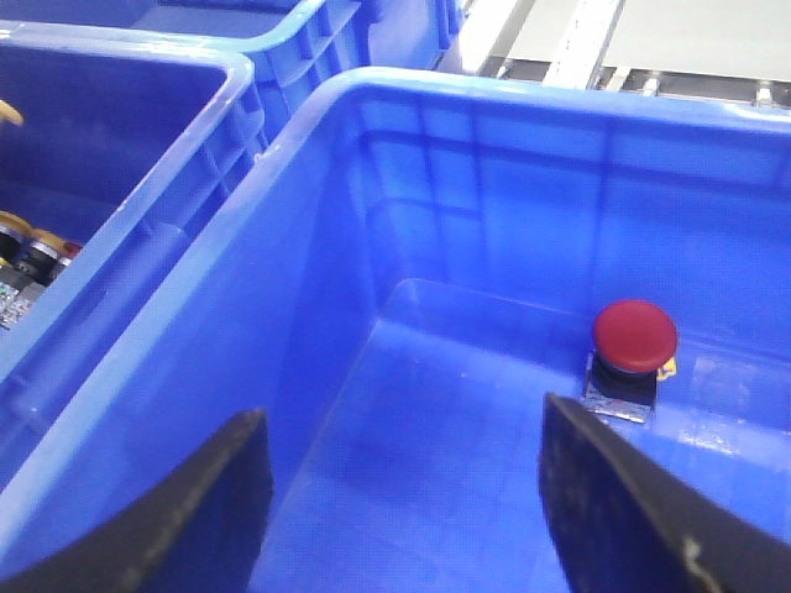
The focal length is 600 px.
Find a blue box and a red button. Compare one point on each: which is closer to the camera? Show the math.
Blue box: pixel (136, 141), depth ~ 40.8 cm
Red button: pixel (635, 336), depth ~ 27.8 cm
Compare the depths: 27.8 < 40.8
Answer: red button
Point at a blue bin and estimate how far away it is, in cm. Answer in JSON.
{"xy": [404, 277], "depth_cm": 39.9}
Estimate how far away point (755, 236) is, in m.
0.270
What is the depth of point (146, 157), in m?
0.418
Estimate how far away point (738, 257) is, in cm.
28.3
